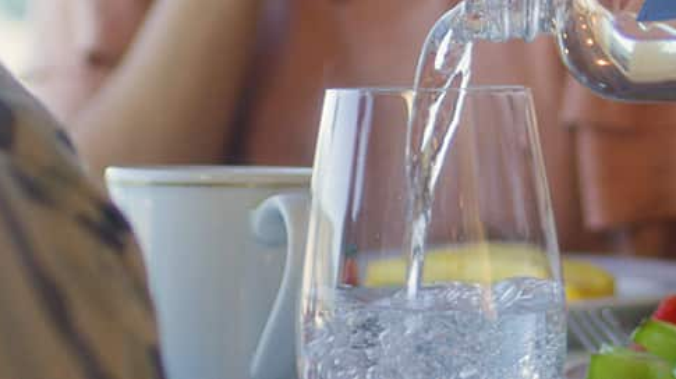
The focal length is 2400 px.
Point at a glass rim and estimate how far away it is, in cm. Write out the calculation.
Pixel: (432, 89)
Edge pixels: (326, 91), (530, 89)
Size in pixels = sqrt((530 - 326)^2 + (91 - 89)^2) = 204 px
Real size ≈ 5.3 cm
Depth = focal length * real size / size in pixels = 2400 * 5.3 / 204 = 62.4 cm
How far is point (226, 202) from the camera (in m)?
0.683
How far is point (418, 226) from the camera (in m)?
0.621
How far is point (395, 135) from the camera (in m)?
0.626
